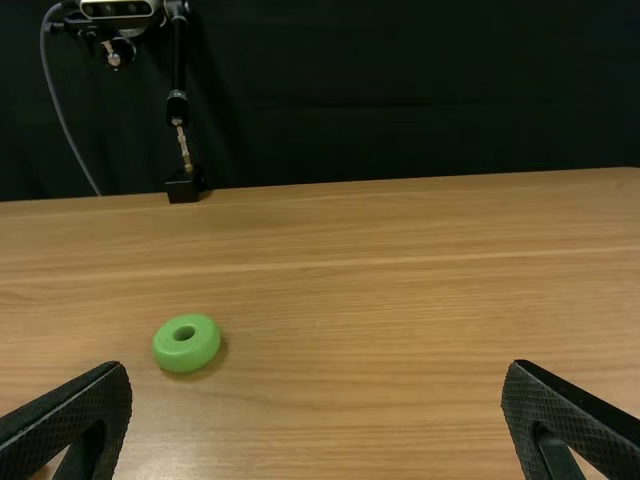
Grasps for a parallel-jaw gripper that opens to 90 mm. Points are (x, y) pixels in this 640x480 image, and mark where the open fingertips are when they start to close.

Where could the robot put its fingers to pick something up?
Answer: [[142, 366], [232, 332]]

